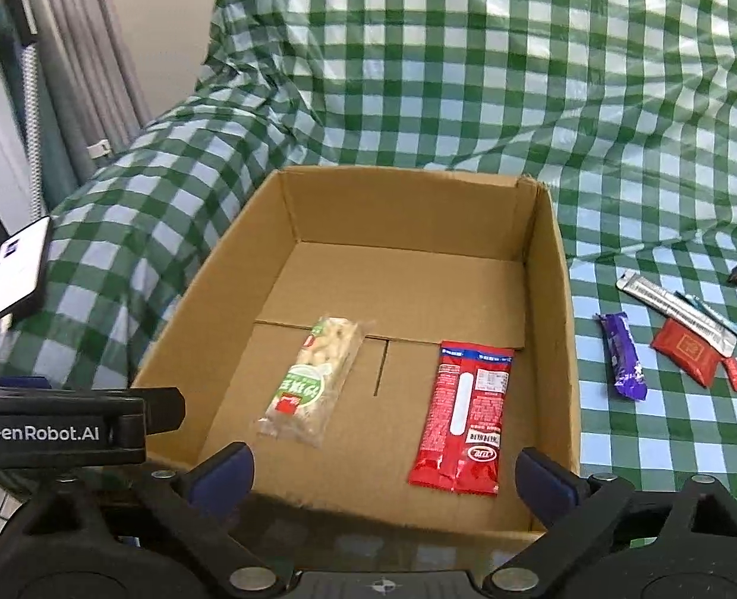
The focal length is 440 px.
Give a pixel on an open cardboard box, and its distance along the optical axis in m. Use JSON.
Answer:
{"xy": [559, 316], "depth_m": 0.293}

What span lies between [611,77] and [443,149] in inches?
11.24

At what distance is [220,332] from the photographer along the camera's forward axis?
1.247ft

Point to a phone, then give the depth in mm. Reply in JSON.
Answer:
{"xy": [12, 281], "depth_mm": 314}

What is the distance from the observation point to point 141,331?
1.275ft

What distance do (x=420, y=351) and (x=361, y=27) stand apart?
0.51 meters

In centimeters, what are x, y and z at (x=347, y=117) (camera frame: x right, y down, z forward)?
(-3.5, -28.8, 66.2)

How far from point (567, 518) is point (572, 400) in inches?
7.13

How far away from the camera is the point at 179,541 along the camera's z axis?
6.2 centimetres

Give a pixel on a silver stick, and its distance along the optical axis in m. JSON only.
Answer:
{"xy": [672, 307], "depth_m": 0.419}

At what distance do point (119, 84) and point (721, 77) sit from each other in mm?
1185

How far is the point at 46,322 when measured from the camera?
1.009 ft

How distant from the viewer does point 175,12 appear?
771 millimetres

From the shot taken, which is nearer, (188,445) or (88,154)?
(188,445)

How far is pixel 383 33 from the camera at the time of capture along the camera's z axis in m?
0.59

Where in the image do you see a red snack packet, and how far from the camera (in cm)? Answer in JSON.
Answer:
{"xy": [464, 417], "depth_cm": 32.9}

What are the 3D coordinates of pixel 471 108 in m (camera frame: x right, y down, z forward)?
(0.148, -0.287, 0.607)

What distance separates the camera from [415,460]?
314 mm

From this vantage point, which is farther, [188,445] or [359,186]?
[359,186]

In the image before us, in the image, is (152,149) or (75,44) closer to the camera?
(152,149)

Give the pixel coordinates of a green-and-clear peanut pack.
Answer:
(312, 385)

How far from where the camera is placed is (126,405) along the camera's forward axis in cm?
13.4

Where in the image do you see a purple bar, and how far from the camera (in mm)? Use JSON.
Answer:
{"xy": [623, 362], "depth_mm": 362}
